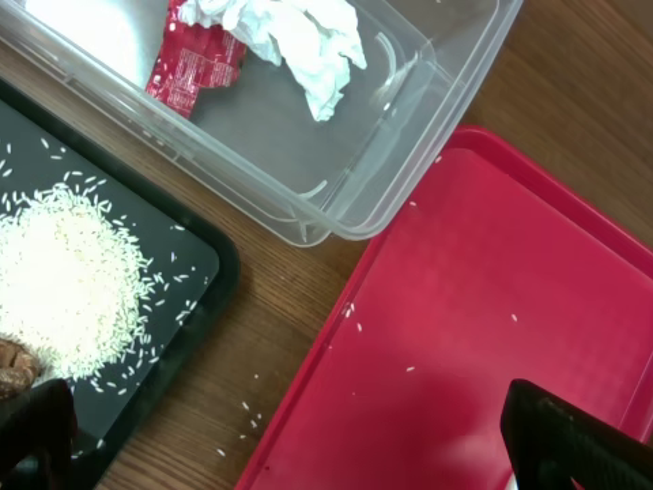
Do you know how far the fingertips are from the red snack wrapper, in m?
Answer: I'd put it at 0.252 metres.
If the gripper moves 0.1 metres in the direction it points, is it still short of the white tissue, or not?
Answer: yes
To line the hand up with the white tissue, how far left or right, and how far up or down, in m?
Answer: Translate 0.006 metres to the right and 0.071 metres up.
